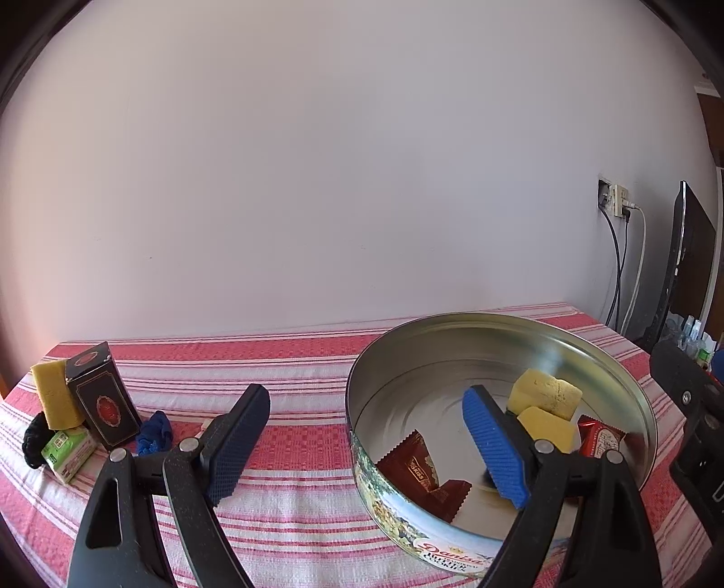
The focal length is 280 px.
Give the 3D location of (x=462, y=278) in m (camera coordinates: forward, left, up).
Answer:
(0.450, -0.166, 0.054)

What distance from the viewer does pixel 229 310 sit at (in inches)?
15.42

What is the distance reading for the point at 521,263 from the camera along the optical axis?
46.3 cm

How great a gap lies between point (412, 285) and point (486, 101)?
351 mm

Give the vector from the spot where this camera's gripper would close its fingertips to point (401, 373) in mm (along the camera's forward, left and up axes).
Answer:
(162, -40, -33)

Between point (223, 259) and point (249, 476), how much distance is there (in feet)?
0.981

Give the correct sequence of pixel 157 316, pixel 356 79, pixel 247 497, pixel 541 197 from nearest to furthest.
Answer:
pixel 247 497 < pixel 356 79 < pixel 157 316 < pixel 541 197

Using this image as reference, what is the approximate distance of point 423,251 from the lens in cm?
41.8

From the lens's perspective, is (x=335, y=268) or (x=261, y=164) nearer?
(x=261, y=164)

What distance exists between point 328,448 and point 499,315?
0.235 m

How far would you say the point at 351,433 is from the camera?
0.147 m

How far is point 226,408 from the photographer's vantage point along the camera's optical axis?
24.6cm

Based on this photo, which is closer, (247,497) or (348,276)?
(247,497)

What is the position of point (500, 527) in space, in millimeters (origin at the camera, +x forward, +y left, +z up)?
(130, -93, -148)

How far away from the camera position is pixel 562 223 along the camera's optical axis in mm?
448

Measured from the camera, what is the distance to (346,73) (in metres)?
0.286

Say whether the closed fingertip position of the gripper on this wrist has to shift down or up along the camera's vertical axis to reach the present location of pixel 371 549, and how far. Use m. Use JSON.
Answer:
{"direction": "down", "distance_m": 0.114}

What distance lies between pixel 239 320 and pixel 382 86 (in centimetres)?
41.5

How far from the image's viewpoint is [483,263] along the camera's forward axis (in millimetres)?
448

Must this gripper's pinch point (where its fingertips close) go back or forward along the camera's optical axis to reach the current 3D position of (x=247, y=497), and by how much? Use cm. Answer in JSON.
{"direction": "forward", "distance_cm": 2.5}

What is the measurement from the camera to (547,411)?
18.9cm

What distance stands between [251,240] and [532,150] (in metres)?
0.508

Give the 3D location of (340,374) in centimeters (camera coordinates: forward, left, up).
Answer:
(30.9, 2.8, -7.3)

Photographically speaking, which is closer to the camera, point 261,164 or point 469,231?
point 261,164

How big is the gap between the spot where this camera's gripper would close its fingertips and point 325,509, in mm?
108

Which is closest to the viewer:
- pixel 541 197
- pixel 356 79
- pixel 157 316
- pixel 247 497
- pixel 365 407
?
pixel 247 497

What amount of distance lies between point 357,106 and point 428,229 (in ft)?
0.709
